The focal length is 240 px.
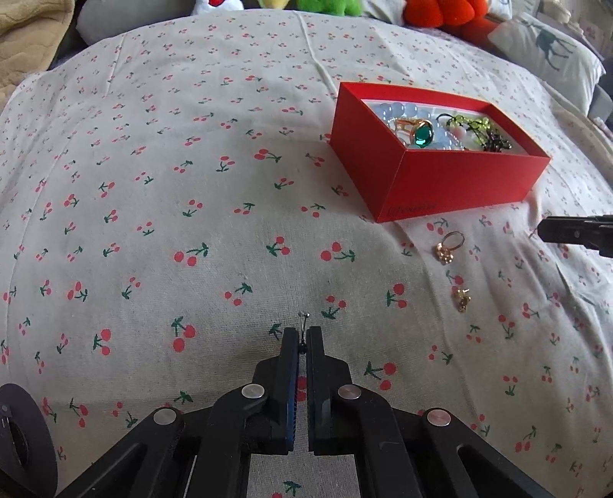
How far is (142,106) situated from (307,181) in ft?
0.711

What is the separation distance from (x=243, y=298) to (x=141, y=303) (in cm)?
5.6

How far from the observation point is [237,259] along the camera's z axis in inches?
5.78

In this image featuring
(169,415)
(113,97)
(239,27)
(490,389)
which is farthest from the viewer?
(239,27)

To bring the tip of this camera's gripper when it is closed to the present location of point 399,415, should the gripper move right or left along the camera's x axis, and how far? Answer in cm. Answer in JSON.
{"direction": "right", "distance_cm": 2.7}

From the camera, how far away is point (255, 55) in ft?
1.010

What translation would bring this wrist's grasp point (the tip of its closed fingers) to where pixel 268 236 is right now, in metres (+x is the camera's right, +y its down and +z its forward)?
(-0.021, -0.047, 0.025)

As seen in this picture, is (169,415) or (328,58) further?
(328,58)

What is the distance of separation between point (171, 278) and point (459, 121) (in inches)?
9.84

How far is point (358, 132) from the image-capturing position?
174 mm

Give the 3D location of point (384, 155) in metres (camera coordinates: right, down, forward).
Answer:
(0.045, -0.060, 0.152)

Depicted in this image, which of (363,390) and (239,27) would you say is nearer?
(363,390)

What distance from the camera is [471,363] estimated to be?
126mm

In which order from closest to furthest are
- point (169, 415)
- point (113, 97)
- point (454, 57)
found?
point (169, 415), point (113, 97), point (454, 57)

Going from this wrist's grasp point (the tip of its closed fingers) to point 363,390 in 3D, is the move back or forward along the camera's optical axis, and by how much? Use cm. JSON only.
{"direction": "back", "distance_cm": 5.4}

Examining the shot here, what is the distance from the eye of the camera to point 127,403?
0.101 metres

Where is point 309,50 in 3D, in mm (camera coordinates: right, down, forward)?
(3, -302, 331)

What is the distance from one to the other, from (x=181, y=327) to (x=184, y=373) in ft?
0.075

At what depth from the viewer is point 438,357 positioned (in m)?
0.128

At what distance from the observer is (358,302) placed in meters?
0.143

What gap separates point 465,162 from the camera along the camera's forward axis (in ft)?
0.488

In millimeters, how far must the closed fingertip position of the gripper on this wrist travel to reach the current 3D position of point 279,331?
13

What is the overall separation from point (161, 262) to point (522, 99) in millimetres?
679

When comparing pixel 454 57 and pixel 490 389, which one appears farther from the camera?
pixel 454 57

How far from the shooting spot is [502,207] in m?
0.200

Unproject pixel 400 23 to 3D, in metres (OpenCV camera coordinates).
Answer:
(0.298, -0.745, 0.627)

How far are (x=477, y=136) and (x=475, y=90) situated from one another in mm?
297
